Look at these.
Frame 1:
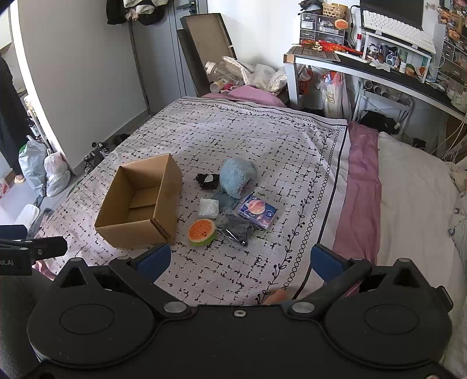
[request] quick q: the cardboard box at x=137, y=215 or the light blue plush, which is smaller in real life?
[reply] light blue plush
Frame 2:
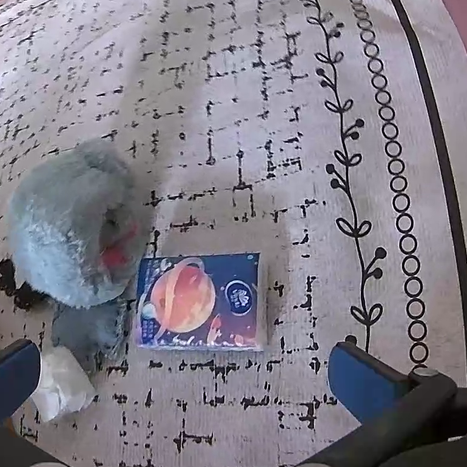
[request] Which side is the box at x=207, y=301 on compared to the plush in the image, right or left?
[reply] right
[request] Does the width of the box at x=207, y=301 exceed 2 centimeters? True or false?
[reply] True.
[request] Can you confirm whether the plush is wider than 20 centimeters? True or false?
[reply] False.
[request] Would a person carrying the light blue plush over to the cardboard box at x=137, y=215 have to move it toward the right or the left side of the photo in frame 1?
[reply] left
